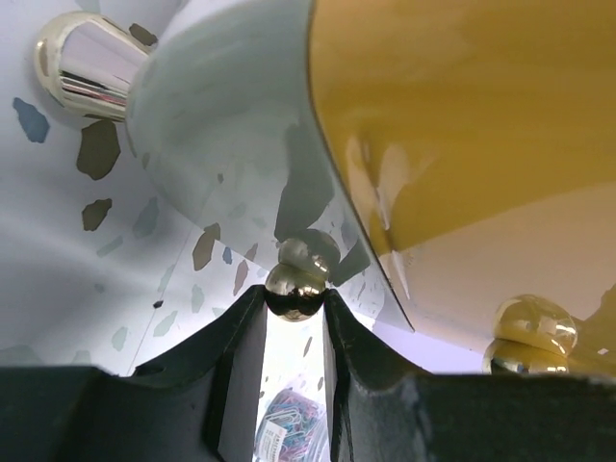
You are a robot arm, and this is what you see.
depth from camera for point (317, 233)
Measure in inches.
About 4.4 in
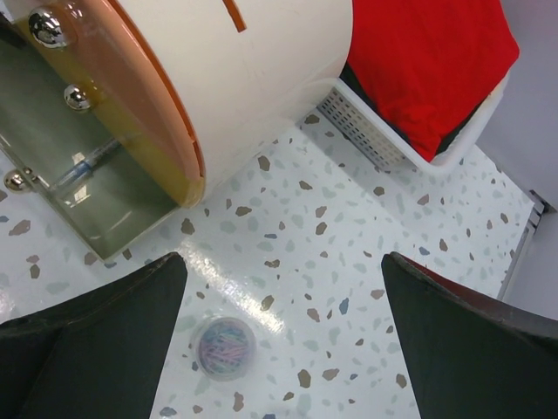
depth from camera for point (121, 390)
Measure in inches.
About 3.6 in
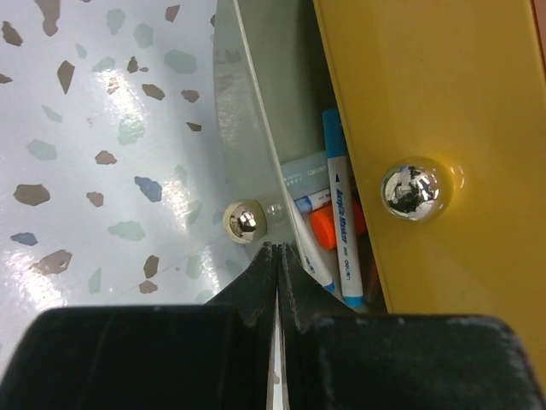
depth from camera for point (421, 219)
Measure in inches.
About 4.3 in
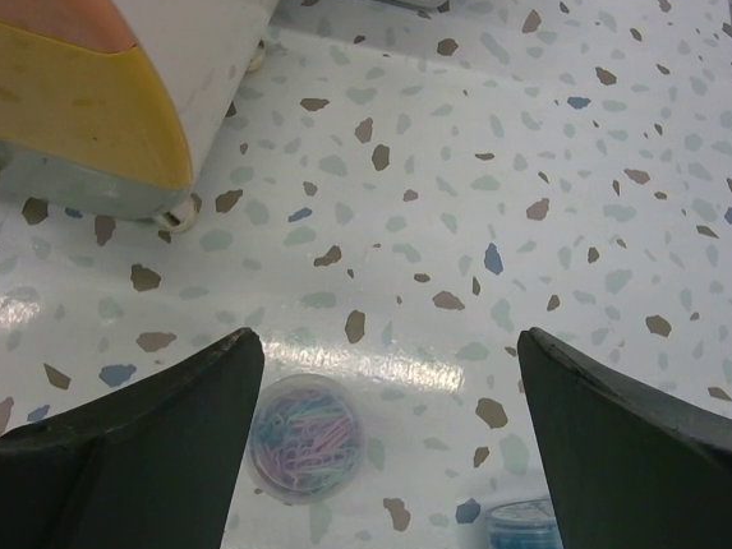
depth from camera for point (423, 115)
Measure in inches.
About 14.1 in
